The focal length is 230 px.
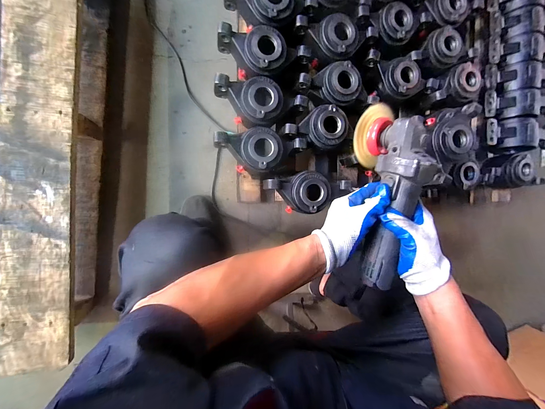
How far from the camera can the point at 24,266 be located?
52.5 cm

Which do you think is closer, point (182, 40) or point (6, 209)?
point (6, 209)

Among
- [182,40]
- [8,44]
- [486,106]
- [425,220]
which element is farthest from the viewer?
[486,106]

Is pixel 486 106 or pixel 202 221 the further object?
pixel 486 106

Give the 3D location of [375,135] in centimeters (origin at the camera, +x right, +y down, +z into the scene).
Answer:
(16.8, -11.2, 37.4)

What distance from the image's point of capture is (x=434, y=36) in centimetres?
65.7

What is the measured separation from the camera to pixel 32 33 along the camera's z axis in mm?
509

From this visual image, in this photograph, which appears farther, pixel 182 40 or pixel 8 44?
pixel 182 40

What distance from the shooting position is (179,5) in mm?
685

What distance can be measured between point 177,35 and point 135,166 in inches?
16.17

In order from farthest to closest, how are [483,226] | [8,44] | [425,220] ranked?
1. [483,226]
2. [8,44]
3. [425,220]

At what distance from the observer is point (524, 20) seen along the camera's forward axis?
0.71 metres

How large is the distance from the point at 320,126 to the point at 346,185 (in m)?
0.17

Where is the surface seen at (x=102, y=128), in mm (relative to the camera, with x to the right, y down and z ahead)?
(-475, -213, 641)

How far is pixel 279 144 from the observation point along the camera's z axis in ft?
1.83

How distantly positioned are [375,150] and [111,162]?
0.69 m

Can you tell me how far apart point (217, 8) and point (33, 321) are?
96.0 centimetres

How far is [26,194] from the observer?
517 mm

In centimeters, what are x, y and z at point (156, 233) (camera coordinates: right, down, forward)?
(-13.7, 3.4, 27.2)

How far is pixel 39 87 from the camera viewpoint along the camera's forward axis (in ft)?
1.69

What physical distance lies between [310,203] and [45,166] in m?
0.63

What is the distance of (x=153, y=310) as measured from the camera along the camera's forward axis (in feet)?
0.69

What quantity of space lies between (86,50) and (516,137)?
1321 millimetres
